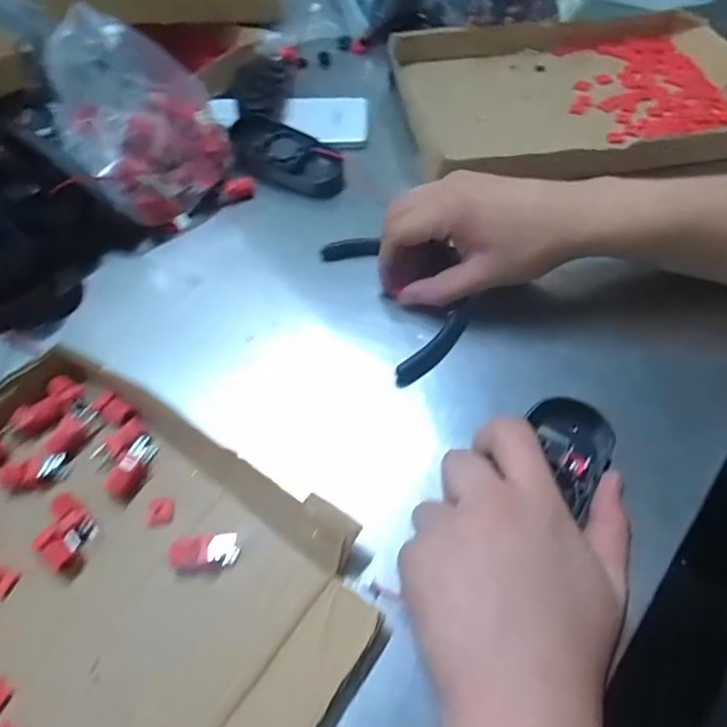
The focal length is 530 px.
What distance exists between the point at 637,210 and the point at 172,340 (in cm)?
37.0

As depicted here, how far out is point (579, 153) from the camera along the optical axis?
431mm

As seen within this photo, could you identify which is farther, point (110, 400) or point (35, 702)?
point (110, 400)

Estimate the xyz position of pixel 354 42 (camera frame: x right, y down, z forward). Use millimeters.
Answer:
(-10, -369, 601)

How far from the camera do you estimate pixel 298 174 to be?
46.0cm

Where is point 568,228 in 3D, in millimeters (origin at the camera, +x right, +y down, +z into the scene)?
(128, -85, 337)

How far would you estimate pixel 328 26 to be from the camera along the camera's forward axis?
599 millimetres

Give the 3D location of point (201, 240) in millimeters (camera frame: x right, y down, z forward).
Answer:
(-143, -109, 463)

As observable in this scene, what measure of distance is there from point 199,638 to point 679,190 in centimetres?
38.3

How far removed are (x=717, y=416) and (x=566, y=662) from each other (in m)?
0.232

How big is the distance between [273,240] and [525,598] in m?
0.355

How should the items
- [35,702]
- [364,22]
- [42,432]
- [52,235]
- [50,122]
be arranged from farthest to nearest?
[364,22] → [50,122] → [52,235] → [42,432] → [35,702]

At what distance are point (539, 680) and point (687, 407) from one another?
242 mm

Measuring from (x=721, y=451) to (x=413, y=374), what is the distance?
20.1 centimetres

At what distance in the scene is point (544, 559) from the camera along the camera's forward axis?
0.223 metres

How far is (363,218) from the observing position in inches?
18.06

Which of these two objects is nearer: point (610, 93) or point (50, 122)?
point (50, 122)

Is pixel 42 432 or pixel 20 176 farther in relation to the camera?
pixel 20 176

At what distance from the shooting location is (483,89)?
0.516 metres

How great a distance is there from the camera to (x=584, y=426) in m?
0.299

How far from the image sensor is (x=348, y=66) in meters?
0.589

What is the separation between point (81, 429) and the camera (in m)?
0.319

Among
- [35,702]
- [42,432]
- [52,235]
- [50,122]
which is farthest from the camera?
[50,122]
